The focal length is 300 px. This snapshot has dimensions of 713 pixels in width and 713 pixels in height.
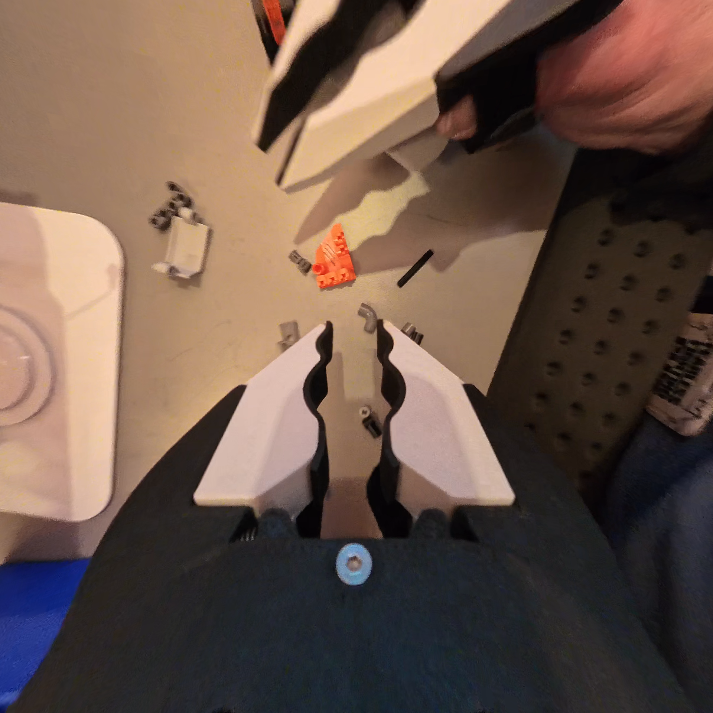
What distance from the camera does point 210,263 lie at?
0.209 m

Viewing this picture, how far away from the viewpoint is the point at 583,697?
0.037m

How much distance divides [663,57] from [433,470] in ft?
0.537

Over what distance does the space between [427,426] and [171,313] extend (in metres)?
0.208

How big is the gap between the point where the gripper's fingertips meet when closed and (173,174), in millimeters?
171

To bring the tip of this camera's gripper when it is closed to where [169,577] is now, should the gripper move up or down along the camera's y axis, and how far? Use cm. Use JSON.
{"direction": "down", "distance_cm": 5.3}

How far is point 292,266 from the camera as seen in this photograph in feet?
0.686

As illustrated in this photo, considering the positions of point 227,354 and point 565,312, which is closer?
point 565,312

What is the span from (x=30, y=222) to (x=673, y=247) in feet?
1.371

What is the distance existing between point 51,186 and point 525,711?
324 millimetres

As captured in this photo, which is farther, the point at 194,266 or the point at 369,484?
the point at 369,484

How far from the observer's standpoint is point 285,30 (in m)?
0.168

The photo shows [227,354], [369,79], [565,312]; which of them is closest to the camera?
[369,79]

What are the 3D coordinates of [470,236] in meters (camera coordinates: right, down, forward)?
(0.078, -0.082, 0.205)

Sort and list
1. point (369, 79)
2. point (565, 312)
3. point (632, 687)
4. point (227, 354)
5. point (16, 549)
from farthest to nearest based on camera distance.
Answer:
point (16, 549), point (227, 354), point (565, 312), point (369, 79), point (632, 687)

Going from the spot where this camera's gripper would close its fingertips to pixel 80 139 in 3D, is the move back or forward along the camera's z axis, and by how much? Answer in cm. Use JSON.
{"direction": "forward", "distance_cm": 4.7}

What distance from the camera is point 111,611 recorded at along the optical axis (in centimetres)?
4.7

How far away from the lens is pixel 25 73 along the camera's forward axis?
0.194 m

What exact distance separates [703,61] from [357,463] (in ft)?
0.837

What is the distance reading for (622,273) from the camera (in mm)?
188

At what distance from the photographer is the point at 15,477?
8.92 inches

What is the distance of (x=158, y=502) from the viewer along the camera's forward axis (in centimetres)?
6.2

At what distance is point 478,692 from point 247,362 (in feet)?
0.681

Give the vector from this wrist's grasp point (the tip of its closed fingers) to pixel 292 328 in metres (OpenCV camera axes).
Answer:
(-0.045, -0.005, 0.059)

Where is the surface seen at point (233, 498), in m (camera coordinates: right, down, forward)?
(-0.026, 0.030, 0.063)

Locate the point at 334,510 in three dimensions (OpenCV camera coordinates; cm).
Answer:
(-1.7, 11.9, 23.1)

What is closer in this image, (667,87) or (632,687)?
(632,687)
